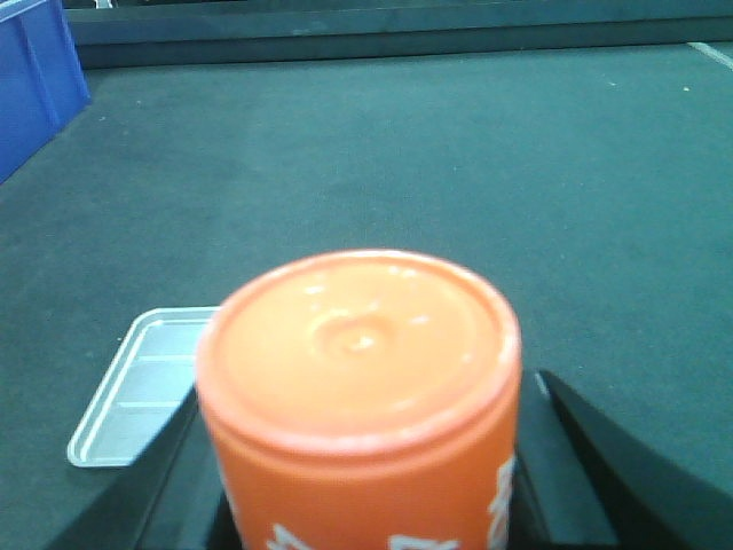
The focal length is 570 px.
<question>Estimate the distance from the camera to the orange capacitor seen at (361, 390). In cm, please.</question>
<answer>7.1 centimeters.</answer>
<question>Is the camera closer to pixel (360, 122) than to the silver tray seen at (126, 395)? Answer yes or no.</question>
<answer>No.</answer>
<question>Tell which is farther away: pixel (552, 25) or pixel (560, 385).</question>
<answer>Pixel (552, 25).</answer>
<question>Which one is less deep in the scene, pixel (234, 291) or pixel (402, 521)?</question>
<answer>Pixel (402, 521).</answer>
